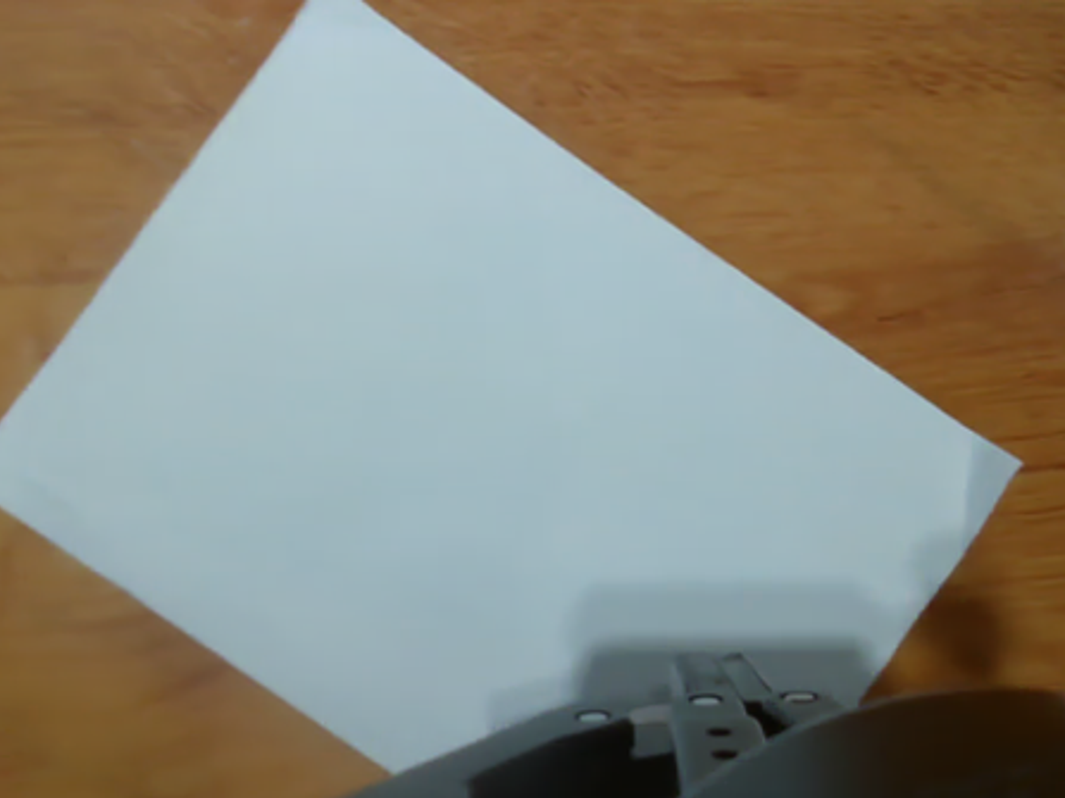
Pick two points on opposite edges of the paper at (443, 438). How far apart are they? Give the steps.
Physical size ≈ 24.9 cm
Endpoints: (145, 230), (734, 642)
Apparent size = √((734 - 145)² + (642 - 230)²) = 719 px
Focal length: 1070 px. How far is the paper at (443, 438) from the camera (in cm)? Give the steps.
Depth = focal length × physical size / apparent size = 1070 × 24.9 / 719 = 37.1 cm
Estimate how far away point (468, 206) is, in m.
0.375
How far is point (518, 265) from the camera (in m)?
0.376
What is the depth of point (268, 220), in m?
0.373
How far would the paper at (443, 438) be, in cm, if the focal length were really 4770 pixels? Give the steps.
Depth = focal length × physical size / apparent size = 4770 × 24.9 / 719 = 165.2 cm
